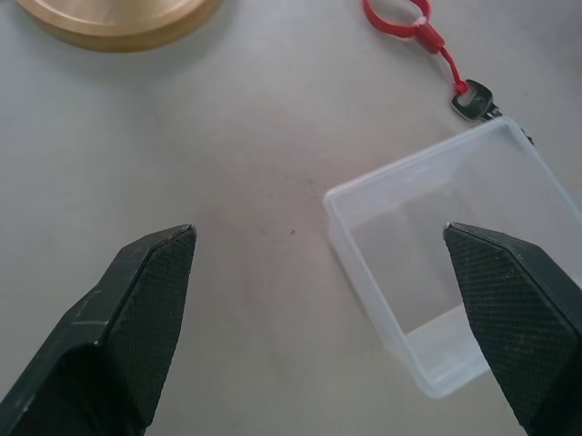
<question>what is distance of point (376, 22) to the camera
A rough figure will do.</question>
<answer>0.21 metres</answer>
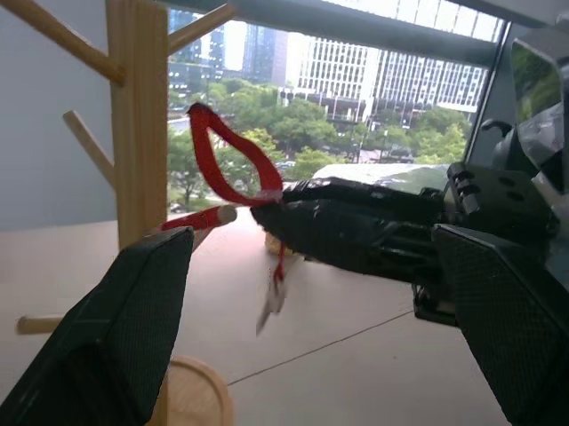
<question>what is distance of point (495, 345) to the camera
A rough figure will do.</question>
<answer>0.07 metres</answer>
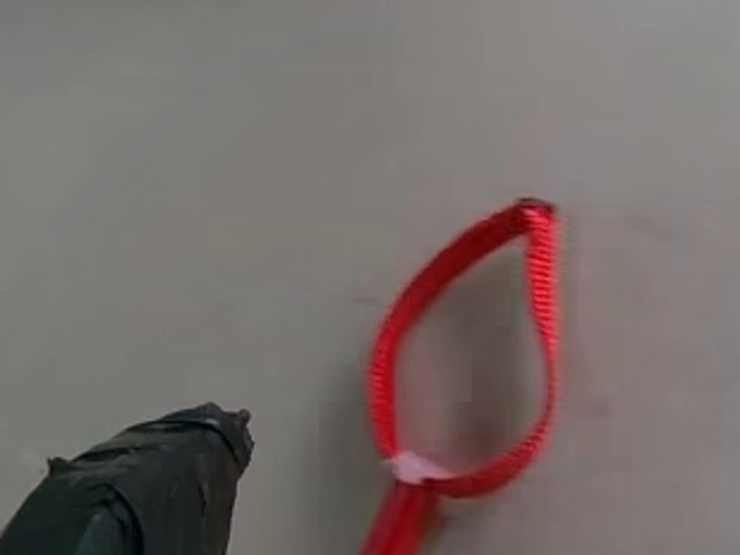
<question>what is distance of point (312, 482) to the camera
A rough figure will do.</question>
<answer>0.15 metres</answer>
